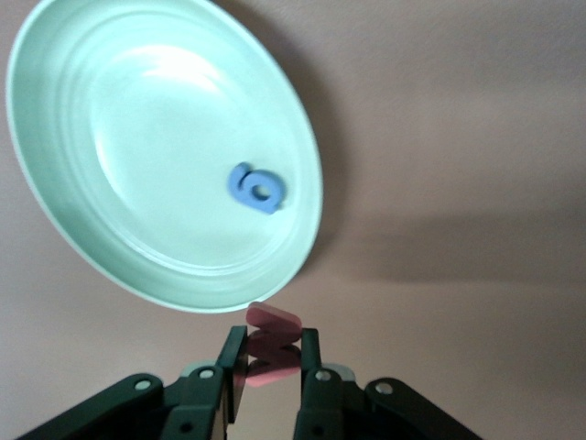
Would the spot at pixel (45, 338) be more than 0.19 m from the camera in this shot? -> Yes.
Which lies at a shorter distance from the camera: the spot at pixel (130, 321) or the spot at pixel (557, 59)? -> The spot at pixel (557, 59).
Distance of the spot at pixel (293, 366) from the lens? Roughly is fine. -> 0.15 m.
